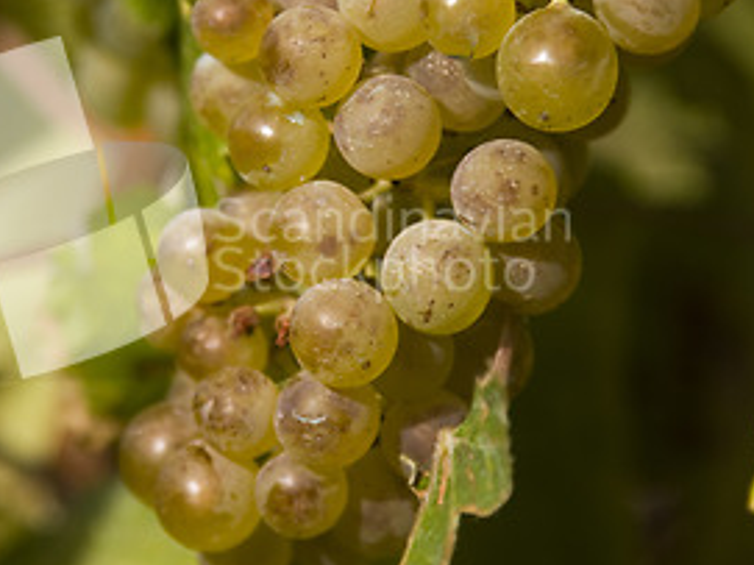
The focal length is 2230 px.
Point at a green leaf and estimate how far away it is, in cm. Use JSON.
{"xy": [460, 482], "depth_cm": 23.6}
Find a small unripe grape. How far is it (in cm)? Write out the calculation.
Position in the image: (557, 68)
Edges: (546, 129), (566, 6)
Span in pixels = sqrt((566 - 546)**2 + (129 - 6)**2) = 125 px
Real span ~ 1.3 cm
Distance = focal length * real span / span in pixels = 2230 * 1.3 / 125 = 23.2 cm
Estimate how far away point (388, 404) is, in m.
0.251
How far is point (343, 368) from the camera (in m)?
0.237
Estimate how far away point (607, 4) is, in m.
0.234
